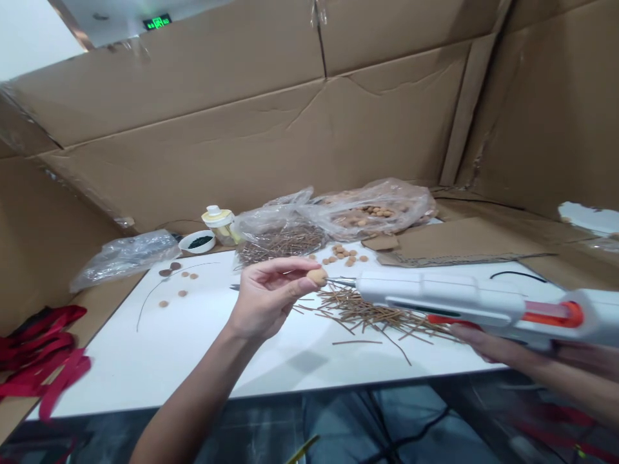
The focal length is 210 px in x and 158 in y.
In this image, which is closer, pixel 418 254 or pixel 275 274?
pixel 275 274

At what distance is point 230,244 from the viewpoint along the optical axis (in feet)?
2.111

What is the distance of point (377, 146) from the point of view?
634 mm

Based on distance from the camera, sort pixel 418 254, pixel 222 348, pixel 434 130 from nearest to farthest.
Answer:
pixel 222 348 < pixel 418 254 < pixel 434 130

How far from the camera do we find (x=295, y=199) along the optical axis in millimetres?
614

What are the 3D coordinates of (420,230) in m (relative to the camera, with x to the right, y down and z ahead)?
(0.272, -0.005, 0.559)

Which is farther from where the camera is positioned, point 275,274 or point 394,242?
point 394,242

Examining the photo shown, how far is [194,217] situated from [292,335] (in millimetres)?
597

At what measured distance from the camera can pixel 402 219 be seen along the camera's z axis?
514mm

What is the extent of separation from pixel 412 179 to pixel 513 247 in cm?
39.6

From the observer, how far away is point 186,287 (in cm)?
49.8

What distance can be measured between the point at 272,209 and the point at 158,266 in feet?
1.430

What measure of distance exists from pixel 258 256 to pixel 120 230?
1.986 ft

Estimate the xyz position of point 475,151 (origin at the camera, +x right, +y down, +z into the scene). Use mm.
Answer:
(460, -302, 645)

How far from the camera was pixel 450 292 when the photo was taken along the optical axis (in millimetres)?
118

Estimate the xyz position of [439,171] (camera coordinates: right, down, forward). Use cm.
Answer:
(41.3, -26.0, 72.7)

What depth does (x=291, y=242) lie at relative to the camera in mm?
523

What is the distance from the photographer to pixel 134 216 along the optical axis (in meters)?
0.666

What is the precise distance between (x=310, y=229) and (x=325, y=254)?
0.098 m

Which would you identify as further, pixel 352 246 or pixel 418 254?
pixel 352 246

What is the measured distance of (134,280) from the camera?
0.553m

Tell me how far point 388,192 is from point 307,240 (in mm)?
238

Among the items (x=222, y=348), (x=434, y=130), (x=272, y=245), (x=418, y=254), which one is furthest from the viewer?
(x=434, y=130)
